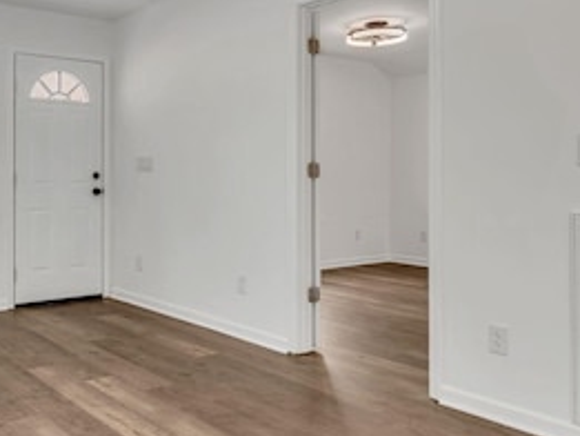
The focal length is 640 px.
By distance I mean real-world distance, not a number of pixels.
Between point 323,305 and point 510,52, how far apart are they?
9.96 ft

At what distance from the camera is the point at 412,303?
227 inches

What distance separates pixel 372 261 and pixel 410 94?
81.4 inches

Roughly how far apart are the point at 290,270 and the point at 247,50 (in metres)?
1.45

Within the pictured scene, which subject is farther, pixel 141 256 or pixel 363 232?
pixel 363 232

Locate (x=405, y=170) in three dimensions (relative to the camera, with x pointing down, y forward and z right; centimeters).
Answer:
(-60, 827, 132)

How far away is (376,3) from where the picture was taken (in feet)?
17.3

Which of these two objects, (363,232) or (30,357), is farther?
(363,232)

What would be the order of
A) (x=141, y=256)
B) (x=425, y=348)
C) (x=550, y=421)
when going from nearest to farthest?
1. (x=550, y=421)
2. (x=425, y=348)
3. (x=141, y=256)

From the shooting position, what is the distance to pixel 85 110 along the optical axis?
17.3 feet

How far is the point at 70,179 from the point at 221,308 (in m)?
1.82

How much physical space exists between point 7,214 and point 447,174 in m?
3.35

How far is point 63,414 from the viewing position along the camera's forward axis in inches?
110

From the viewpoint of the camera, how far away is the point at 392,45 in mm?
6887

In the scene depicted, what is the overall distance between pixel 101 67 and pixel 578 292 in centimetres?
403

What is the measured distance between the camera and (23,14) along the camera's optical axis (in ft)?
15.7

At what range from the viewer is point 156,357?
377 cm

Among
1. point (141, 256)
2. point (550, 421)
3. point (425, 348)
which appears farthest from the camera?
point (141, 256)

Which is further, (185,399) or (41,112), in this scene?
(41,112)

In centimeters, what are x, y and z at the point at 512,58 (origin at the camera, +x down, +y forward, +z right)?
(-69, 297, 91)

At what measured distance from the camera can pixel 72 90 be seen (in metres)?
5.18

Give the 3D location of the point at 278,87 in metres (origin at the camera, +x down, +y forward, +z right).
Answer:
(-0.81, 3.99, -0.09)

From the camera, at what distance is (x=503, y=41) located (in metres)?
2.99
